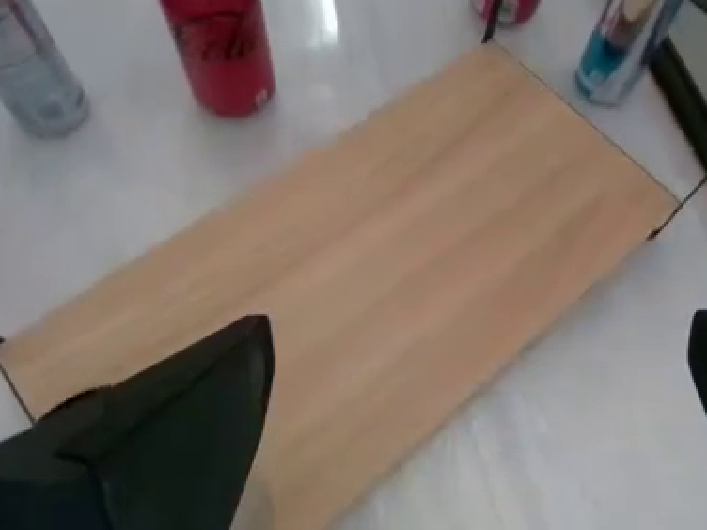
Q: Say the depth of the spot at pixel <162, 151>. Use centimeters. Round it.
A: About 49 cm
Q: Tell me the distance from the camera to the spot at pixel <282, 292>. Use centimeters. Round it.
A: About 39 cm
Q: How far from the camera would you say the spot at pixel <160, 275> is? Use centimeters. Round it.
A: About 39 cm
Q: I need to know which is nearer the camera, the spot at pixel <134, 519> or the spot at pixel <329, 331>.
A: The spot at pixel <134, 519>
